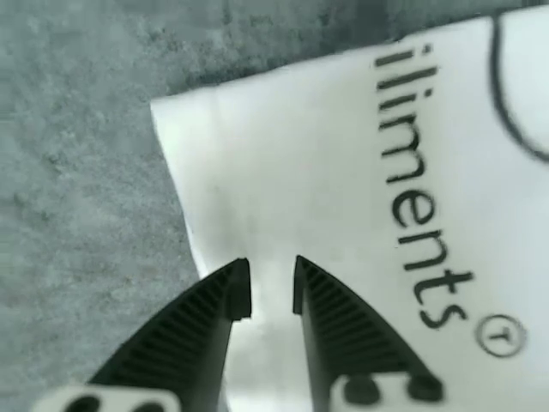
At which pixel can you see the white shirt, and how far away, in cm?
(283,172), 12.7 cm

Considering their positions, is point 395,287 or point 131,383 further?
point 395,287

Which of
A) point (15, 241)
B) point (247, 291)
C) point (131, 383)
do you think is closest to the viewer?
point (131, 383)

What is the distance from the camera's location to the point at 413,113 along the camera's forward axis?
12.0 centimetres

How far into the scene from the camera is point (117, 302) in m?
0.14

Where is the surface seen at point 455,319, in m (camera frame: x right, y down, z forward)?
(0.060, 0.037, 0.128)

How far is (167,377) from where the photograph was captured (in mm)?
81

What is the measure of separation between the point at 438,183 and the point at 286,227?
0.05 metres

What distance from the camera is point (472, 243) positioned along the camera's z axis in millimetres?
124

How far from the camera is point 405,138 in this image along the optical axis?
0.398 ft

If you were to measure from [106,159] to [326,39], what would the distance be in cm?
8.1

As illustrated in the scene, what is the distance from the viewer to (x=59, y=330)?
0.465ft

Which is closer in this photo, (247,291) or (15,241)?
(247,291)

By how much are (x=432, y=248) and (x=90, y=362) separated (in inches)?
5.06

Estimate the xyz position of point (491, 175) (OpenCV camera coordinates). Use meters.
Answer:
(0.069, -0.010, 0.123)

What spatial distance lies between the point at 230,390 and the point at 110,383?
0.248 feet

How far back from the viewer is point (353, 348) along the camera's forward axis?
3.46 inches

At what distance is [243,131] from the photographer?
126mm
